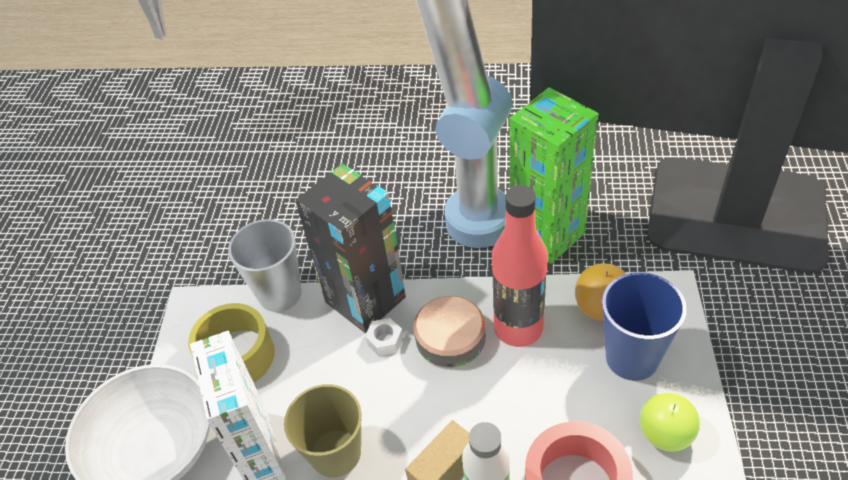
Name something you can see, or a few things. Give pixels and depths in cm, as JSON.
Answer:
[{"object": "box", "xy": [554, 165], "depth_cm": 89.7}]

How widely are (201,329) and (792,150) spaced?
2.756 ft

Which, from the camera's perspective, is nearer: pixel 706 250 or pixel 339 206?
pixel 339 206

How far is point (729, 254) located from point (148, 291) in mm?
754

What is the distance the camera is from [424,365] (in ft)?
3.093

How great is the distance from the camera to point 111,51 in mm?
2649

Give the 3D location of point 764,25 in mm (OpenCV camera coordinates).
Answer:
(360, -227, 840)

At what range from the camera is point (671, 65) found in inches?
35.78

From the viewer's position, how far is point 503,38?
8.268 ft

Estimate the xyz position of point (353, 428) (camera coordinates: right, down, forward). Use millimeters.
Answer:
(-77, 207, 873)

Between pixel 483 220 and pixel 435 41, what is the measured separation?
0.276 meters

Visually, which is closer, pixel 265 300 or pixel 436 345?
pixel 436 345

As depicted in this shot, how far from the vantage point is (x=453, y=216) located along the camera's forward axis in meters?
1.049

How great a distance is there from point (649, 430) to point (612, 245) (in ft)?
0.943

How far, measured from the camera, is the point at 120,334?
3.320ft

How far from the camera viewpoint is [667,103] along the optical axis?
95.0 cm

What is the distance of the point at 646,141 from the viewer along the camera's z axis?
1161 millimetres

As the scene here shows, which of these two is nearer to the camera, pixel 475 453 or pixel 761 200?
pixel 475 453
